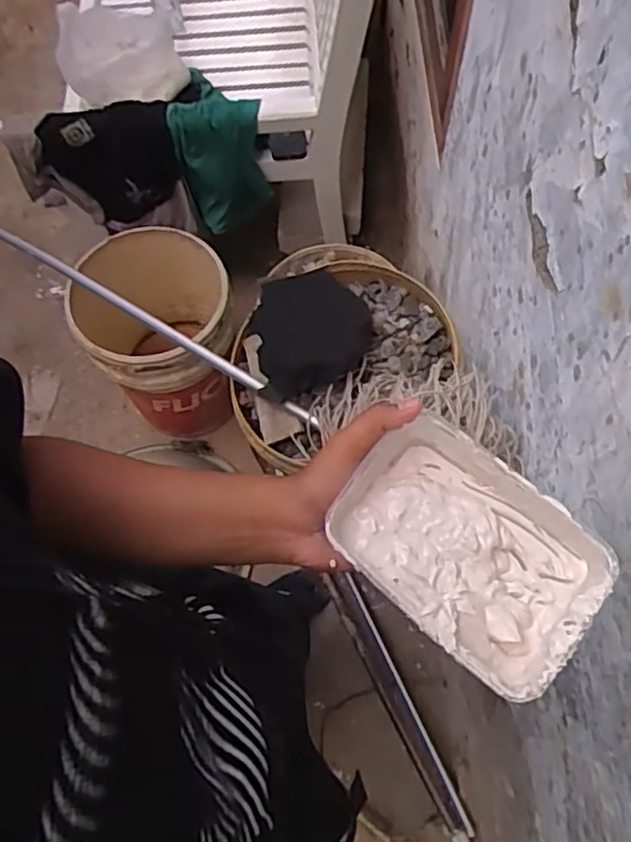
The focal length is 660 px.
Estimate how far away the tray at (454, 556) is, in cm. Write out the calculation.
Edges: (360, 464), (580, 641)
True size ≈ 18.6 cm
Size in the image = sqrt((580 - 360)^2 + (641 - 464)^2) = 282 px
Distance from the camera = focal length * true size / size in the image = 660 * 18.6 / 282 = 43.5 cm
